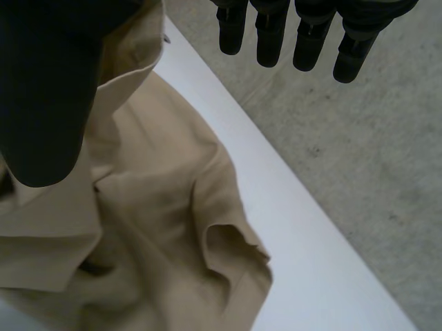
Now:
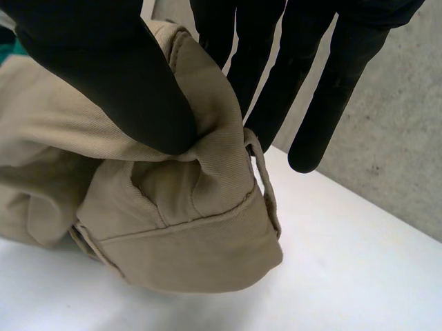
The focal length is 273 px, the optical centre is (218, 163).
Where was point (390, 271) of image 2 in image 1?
[282, 238]
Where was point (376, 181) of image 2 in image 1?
[311, 162]
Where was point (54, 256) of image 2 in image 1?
out of view
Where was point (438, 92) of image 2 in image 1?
[398, 92]
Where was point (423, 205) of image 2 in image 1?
[343, 198]
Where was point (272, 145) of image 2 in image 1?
[231, 96]
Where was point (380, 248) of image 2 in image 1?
[284, 218]
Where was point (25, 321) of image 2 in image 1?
out of view
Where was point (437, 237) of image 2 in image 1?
[342, 231]
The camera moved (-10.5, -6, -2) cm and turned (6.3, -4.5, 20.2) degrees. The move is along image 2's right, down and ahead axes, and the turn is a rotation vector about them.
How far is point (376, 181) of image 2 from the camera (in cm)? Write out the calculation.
In image 1: (311, 162)
Lens distortion: small
With the camera's turn undone = (311, 162) rotated by (-6.3, 4.5, -20.2) degrees = (334, 155)
Parallax in x = 334 - 376 = -42 px
Pixels from centre = 334 - 218 = 116 px
Depth = (focal length · move right - pixels from centre · move ahead) / parallax = (273 · (-10.5) - 116 · (-2)) / (-42) = (-2866.5 - (-232)) / (-42) = -2634.5 / (-42) = 62.7 cm
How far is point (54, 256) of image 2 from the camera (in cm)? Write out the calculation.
In image 1: out of view, so can't triangulate
Depth by eye ≈ 33.5 cm
